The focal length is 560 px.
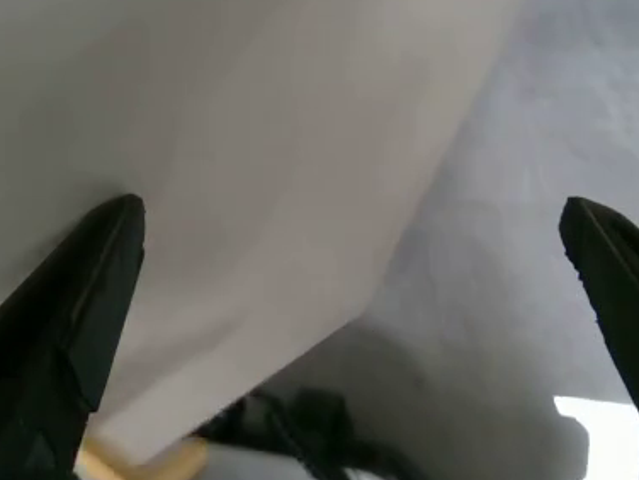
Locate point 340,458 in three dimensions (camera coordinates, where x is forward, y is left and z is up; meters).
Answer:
(0.521, -0.020, -0.203)

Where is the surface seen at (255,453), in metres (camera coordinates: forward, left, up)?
(0.536, 0.061, -0.204)

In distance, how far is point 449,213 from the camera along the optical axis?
64.9cm

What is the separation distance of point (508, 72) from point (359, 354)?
382 mm

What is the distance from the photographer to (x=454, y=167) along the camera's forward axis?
64.7 cm

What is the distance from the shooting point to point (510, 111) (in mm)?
629

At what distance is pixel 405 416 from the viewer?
69.4 centimetres

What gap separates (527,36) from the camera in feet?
2.066

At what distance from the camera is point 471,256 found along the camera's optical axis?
25.34 inches

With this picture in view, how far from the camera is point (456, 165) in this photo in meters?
0.648

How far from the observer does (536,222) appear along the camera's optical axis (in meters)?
0.629

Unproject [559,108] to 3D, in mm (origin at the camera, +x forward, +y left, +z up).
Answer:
(615, -268, 147)

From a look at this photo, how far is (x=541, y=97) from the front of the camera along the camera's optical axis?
61.9 cm
